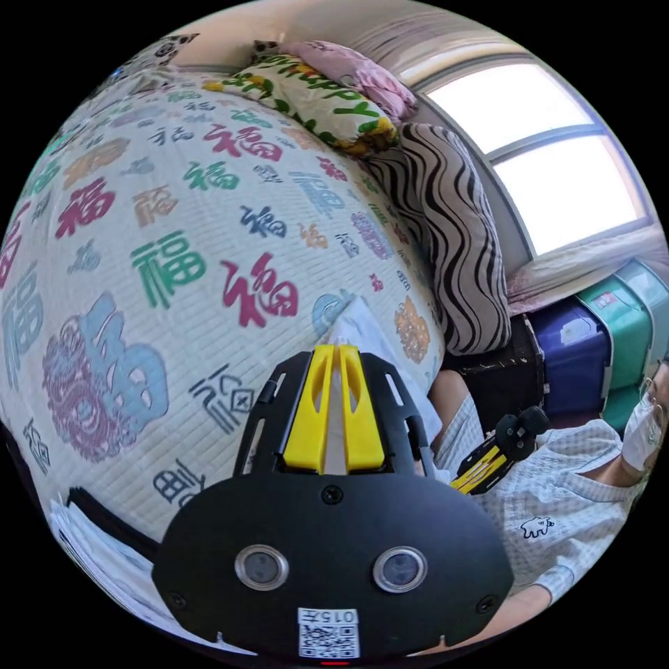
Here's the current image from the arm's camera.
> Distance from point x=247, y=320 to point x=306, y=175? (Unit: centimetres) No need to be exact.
approx. 42 cm
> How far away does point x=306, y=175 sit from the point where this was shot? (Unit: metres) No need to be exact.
approx. 0.38 m
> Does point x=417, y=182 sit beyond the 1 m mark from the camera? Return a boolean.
false
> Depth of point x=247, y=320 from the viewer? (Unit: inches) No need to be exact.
approx. 9 in
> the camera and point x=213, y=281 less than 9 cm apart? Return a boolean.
false
